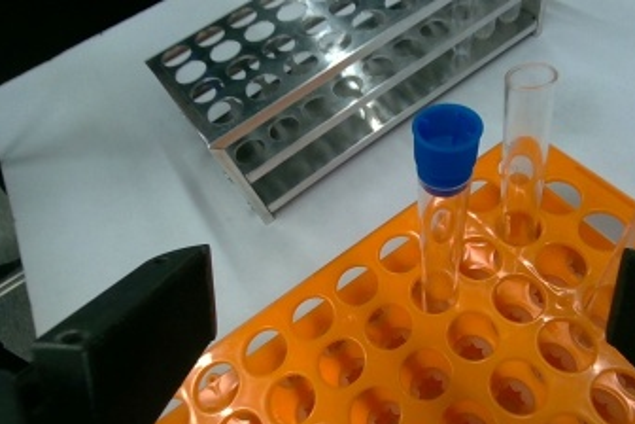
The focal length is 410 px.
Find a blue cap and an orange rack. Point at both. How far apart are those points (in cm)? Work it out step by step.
Blue cap: pixel (446, 125), depth ≈ 9.6 cm
Orange rack: pixel (350, 373), depth ≈ 15.7 cm
Difference in the image plane ≈ 8.4 cm
Depth difference = 15.7 − 9.6 = 6.1 cm
Straight-line distance = √(difference in the image plane² + depth difference²) = √(8.4² + 6.1²) = 10.4 cm
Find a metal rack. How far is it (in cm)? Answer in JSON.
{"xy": [303, 74], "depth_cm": 21.3}
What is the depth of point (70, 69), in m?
0.410
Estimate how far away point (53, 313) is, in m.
0.255
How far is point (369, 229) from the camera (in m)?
0.242
